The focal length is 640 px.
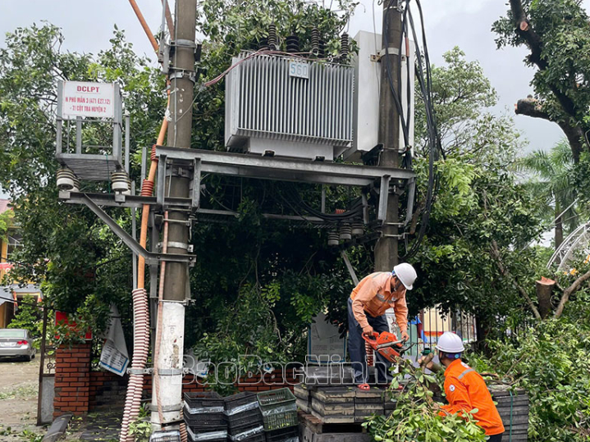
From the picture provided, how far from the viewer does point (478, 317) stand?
36.6ft

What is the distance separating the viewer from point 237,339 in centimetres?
909

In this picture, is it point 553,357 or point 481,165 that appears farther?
point 481,165

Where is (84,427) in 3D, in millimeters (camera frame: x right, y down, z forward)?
(-3175, 3127, 9664)

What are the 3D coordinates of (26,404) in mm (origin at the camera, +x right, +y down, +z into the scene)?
(-5730, 3927, 13679)

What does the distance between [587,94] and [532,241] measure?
303cm

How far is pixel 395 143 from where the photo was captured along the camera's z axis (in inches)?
334

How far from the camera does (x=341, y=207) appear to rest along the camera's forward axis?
11.1 metres

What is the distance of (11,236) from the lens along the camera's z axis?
1218 inches

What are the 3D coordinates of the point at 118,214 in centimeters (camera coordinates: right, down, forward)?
(-339, -13, 1232)

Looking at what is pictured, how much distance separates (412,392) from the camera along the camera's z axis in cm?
584

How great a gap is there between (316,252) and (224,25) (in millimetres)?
3951

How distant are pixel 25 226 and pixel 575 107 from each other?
10572mm

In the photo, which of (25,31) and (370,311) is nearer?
(370,311)

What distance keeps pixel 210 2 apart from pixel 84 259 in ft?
15.7

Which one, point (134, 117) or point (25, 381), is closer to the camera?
point (134, 117)

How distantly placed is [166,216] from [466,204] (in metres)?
4.38

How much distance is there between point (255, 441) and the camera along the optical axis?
6.50 meters

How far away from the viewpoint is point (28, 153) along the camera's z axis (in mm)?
11061

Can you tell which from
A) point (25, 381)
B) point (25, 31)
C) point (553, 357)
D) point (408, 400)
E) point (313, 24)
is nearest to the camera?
point (408, 400)

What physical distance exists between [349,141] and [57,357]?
248 inches

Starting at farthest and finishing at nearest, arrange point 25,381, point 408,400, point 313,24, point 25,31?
point 25,381, point 25,31, point 313,24, point 408,400

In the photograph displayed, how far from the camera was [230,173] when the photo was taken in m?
7.95
